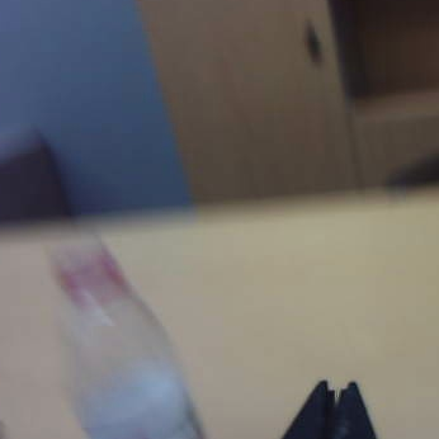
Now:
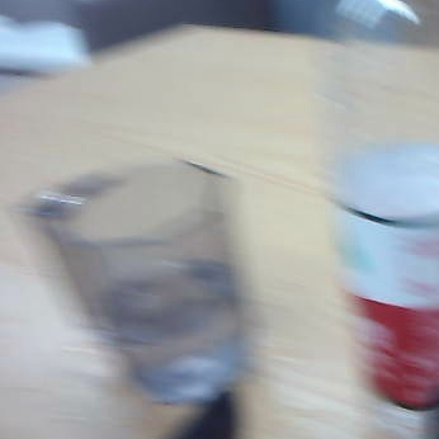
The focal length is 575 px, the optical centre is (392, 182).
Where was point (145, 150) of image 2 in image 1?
out of view
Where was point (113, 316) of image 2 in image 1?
out of view
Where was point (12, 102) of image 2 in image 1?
out of view
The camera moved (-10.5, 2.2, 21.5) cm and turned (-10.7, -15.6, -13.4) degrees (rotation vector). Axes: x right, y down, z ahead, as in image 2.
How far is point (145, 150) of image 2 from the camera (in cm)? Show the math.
Same point in image 1: out of view, so can't triangulate
Depth by eye ≈ 58.9 cm
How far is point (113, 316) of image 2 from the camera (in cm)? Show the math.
Same point in image 1: out of view, so can't triangulate
Depth by eye ≈ 26.8 cm
